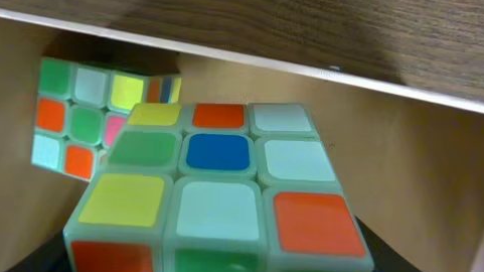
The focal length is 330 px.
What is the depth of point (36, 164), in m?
0.173
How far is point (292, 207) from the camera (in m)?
0.068
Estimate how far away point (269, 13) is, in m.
0.189
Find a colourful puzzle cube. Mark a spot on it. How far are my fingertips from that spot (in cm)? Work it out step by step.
Where the fingertips would meet: at (203, 216), depth ≈ 9.5 cm
Colourful puzzle cube: at (318, 244), depth ≈ 6.1 cm
Forward = object depth − fingertip depth = 6.1 − 9.5 = -3.4 cm
Right of the fingertips ≈ 2.1 cm
Down from the fingertips ≈ -0.7 cm
Total distance = √(forward² + right² + down²) = √((-3.4)² + 2.1² + (-0.7)²) = 4.1 cm
